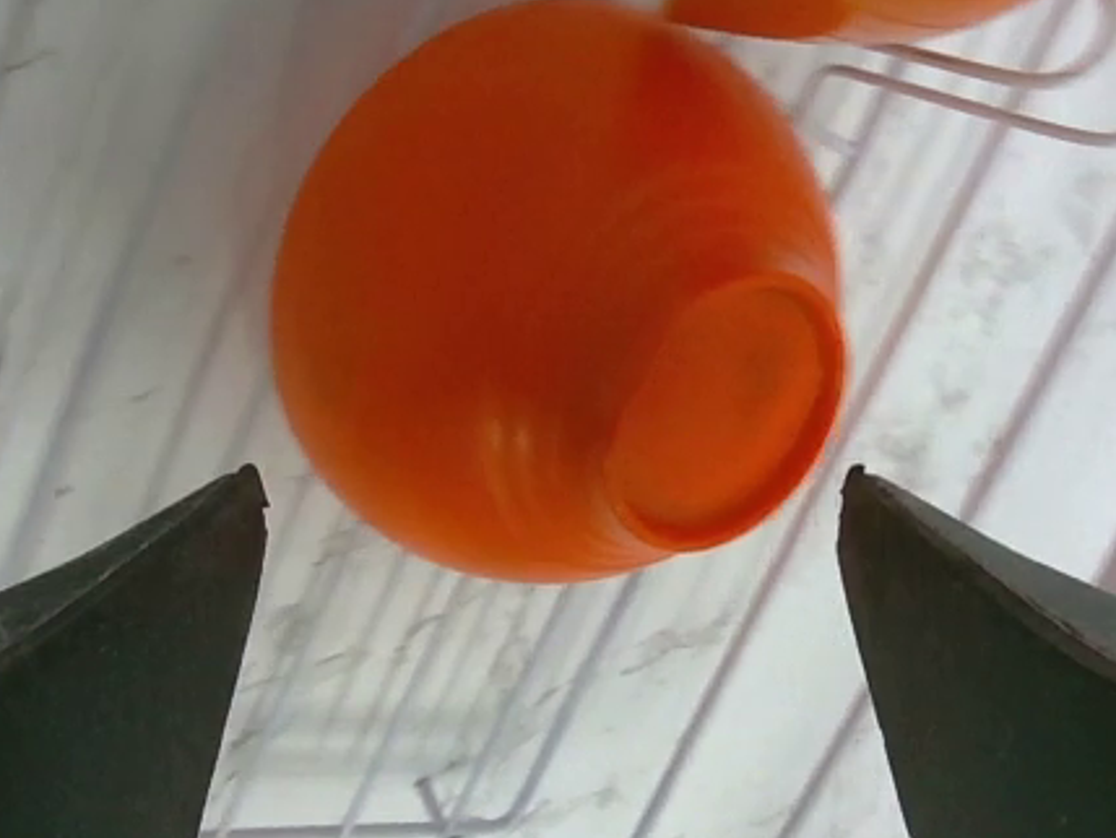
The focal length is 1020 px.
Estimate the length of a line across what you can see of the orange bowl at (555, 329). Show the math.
True span ≈ 9.4 cm
Opposite edges: (533, 4), (575, 577)
Apparent span = sqrt((575 - 533)^2 + (577 - 4)^2) = 575 px
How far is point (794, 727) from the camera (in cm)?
35.6
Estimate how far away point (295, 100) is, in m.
0.186
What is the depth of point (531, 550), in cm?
15.7
